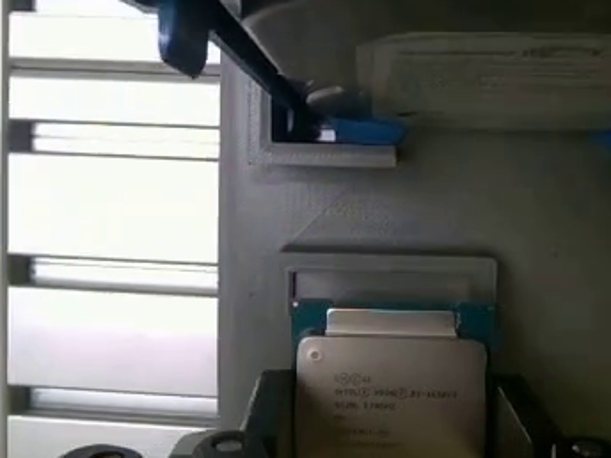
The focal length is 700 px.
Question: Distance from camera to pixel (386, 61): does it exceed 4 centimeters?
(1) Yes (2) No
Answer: (1)

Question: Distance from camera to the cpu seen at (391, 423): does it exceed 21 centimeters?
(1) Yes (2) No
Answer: (2)

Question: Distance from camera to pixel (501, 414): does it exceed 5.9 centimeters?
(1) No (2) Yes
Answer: (2)

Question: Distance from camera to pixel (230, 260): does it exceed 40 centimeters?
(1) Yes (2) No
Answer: (2)

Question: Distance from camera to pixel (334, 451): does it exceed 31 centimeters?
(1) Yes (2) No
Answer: (2)

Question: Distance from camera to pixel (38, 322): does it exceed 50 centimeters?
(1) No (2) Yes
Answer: (1)

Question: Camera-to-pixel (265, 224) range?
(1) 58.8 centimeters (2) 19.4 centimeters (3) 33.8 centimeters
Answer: (2)

